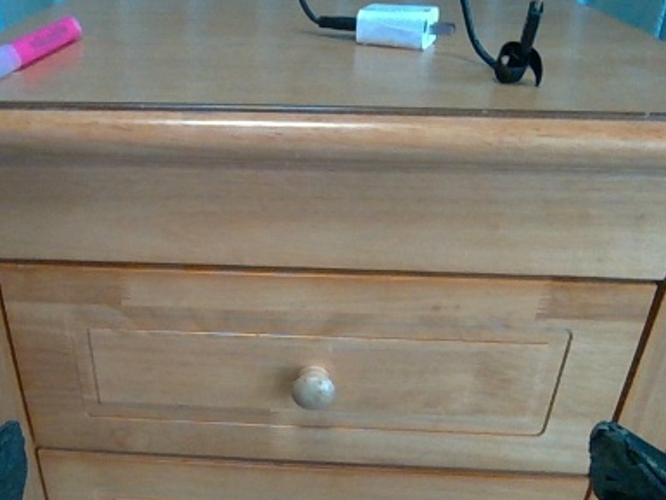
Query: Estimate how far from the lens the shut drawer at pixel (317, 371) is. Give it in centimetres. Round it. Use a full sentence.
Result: The distance between the lens and the shut drawer at pixel (317, 371) is 41 cm.
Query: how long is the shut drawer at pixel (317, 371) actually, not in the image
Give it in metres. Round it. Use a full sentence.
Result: The physical length of the shut drawer at pixel (317, 371) comes to roughly 0.36 m.
